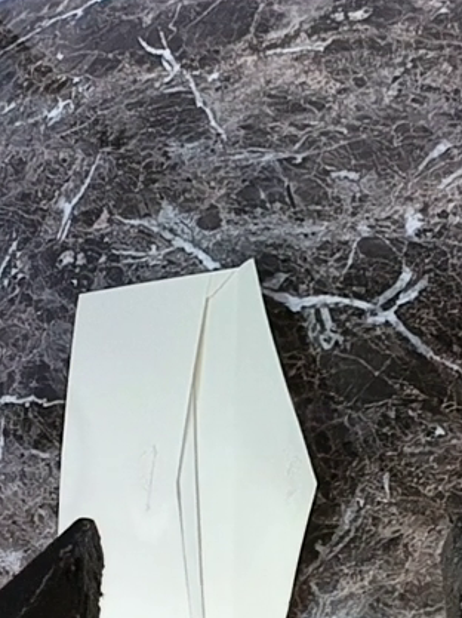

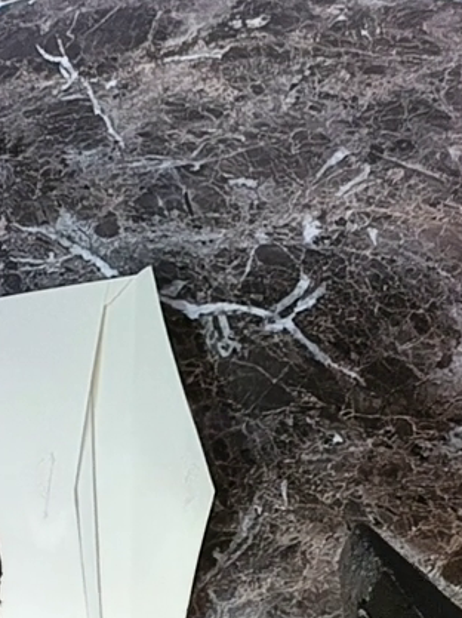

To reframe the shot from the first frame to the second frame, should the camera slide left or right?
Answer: Right.
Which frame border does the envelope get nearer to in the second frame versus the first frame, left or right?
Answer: Left.
